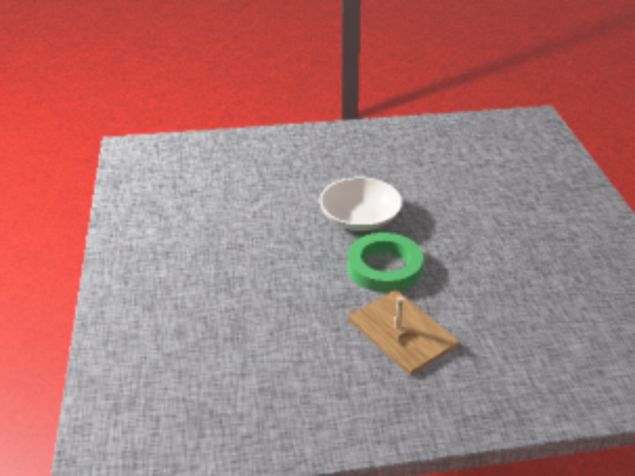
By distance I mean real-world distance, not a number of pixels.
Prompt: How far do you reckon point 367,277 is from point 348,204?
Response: about 21.6 cm

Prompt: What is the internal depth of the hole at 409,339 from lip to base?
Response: about 0.8 cm

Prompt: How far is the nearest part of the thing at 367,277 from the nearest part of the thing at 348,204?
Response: about 1.4 cm

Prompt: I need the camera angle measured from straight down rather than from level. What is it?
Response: about 52°

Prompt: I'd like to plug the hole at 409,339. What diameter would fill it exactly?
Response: about 3.1 cm

